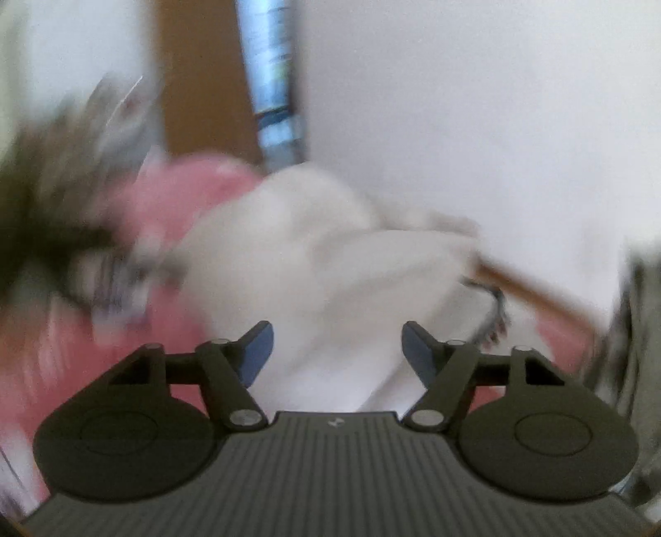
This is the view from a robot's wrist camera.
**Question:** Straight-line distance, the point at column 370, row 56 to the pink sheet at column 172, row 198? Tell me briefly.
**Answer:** Best guess: 96.4 cm.

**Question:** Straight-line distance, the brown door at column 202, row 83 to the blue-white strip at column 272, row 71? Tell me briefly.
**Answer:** Best guess: 64.4 cm.

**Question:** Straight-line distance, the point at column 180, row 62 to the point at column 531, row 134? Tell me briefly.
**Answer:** Best guess: 191.7 cm.

